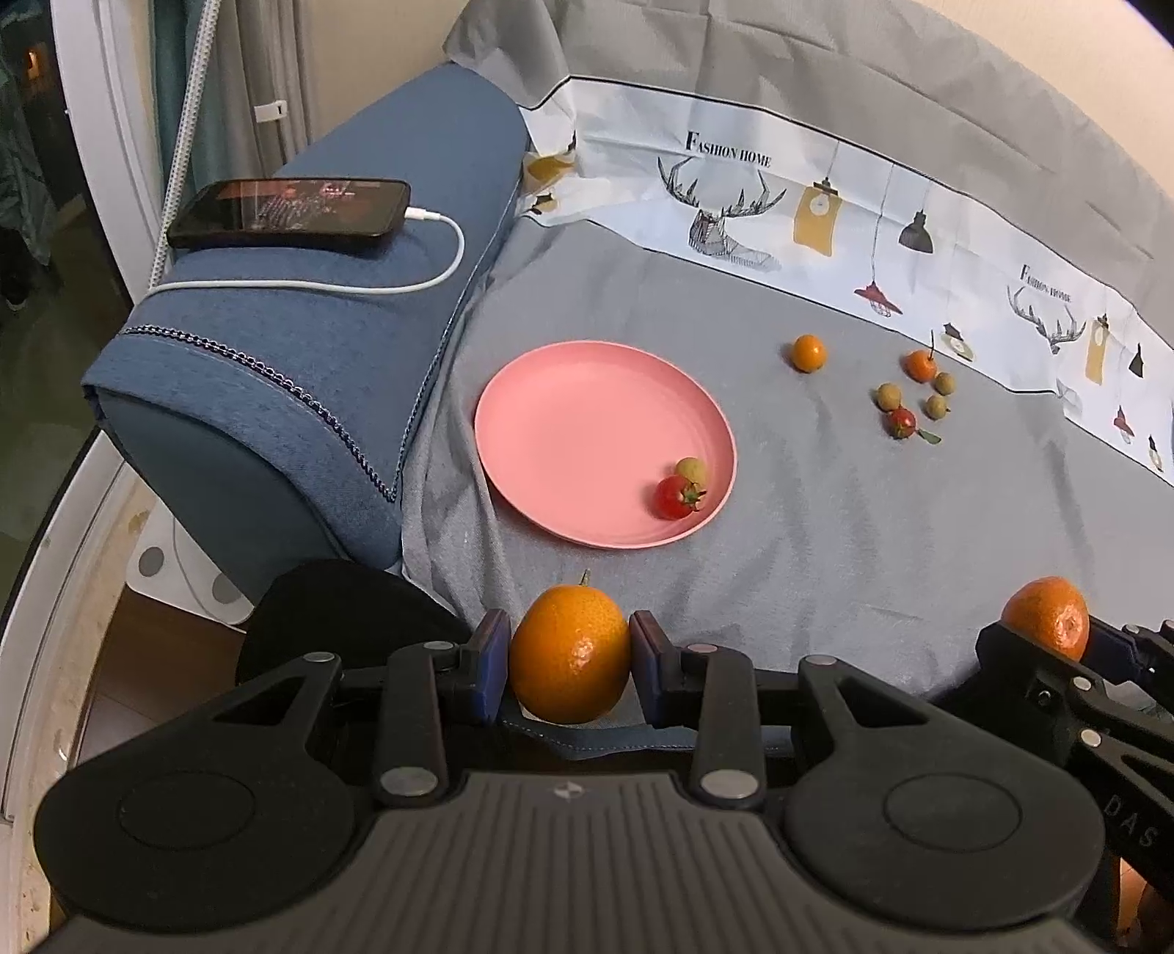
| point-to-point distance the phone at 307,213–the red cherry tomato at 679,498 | 32 cm |
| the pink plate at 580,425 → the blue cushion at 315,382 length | 22 cm |
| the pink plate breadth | 20 cm |
